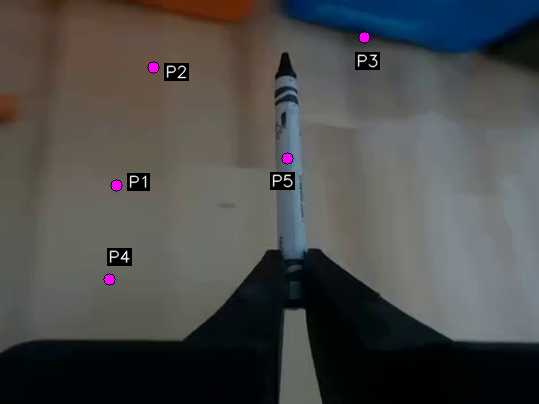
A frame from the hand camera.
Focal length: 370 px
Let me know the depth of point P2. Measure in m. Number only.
0.15
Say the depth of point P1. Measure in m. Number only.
0.13
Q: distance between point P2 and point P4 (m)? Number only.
0.09
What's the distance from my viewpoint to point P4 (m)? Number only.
0.12
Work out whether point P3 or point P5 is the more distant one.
point P3
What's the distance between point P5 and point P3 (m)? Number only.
0.14
